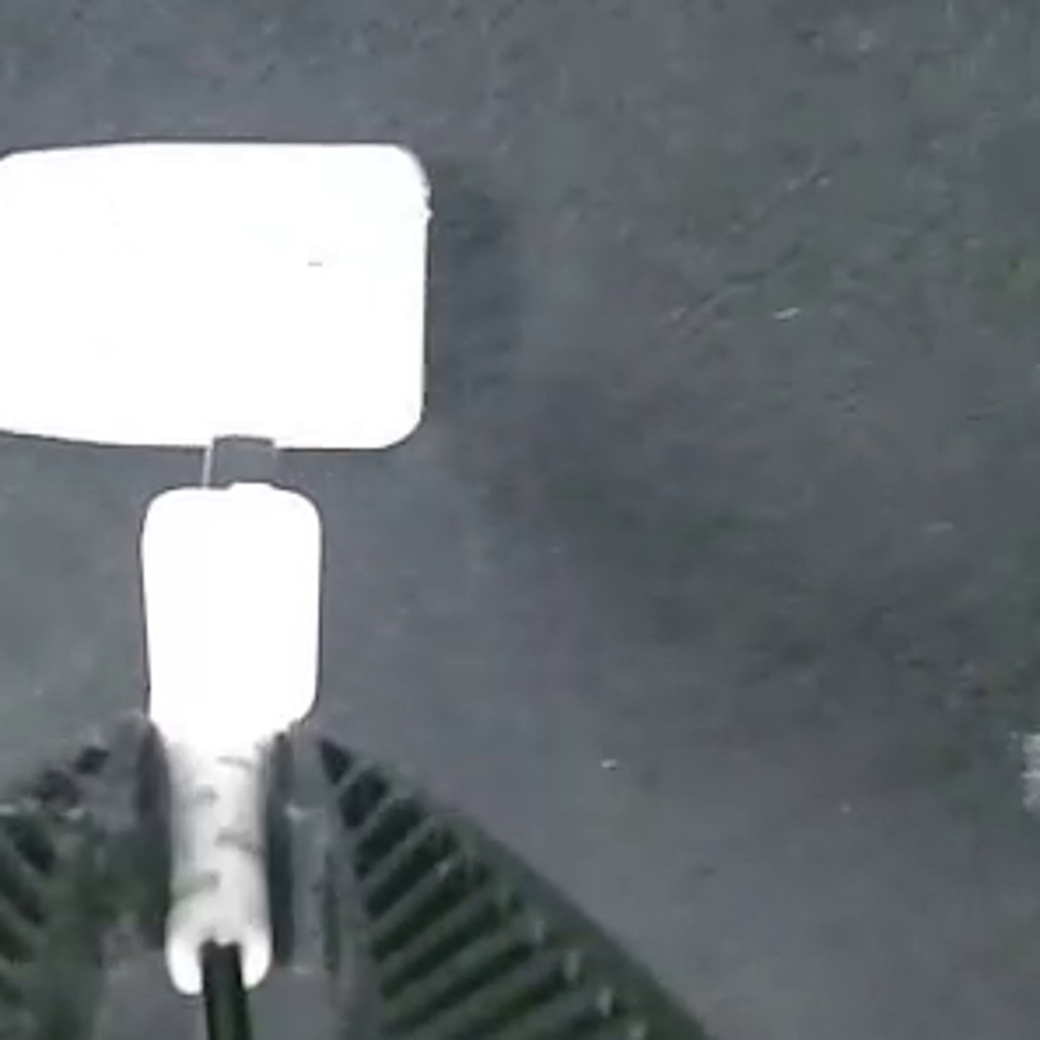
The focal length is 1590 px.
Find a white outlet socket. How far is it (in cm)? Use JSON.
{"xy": [194, 295], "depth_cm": 16.7}
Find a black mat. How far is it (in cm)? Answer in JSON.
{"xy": [957, 169], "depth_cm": 17.5}
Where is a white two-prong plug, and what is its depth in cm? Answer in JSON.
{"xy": [229, 611], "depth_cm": 12.9}
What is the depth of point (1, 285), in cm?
16.9
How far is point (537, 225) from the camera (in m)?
0.179
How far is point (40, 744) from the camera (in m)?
0.213
